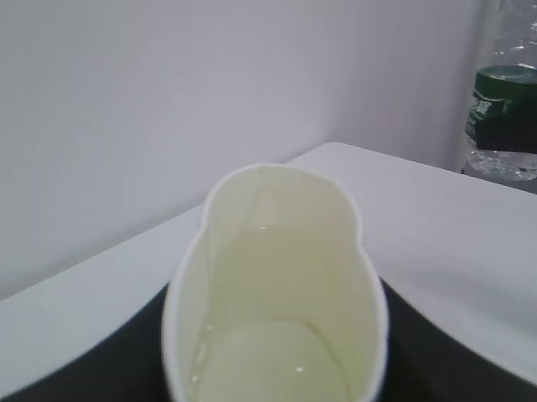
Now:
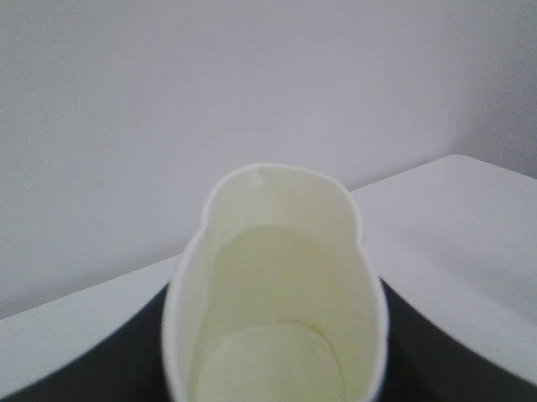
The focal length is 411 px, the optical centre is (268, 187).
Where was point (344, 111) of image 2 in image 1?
[207, 111]
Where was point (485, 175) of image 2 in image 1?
[355, 160]
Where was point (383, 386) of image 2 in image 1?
on the gripper
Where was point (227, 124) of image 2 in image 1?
[67, 136]
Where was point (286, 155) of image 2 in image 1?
[148, 162]
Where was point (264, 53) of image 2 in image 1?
[99, 56]
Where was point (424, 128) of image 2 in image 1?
[296, 120]
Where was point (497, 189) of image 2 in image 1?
[364, 172]
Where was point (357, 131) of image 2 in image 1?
[225, 129]
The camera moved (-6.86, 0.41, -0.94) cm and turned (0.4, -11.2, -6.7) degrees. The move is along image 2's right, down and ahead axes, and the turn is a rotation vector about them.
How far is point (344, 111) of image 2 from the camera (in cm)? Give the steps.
Same point in image 1: (207, 111)
Lens distortion: small
With the camera's turn undone = (207, 111) rotated by (-0.4, 11.2, 6.7) degrees = (297, 113)
Shift in x = 297 - 344 = -47 px
Pixels from centre = 297 - 268 = 29 px
Depth = (focal length * move right - pixels from centre * move ahead) / shift = (411 * (-6.86) - 29 * (-0.94)) / (-47) = (-2819.46 - (-27.26)) / (-47) = -2792.2 / (-47) = 59.4 cm
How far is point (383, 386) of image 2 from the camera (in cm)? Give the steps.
Same point in image 1: it moves with the camera, so can't triangulate
Depth by eye: about 8.9 cm
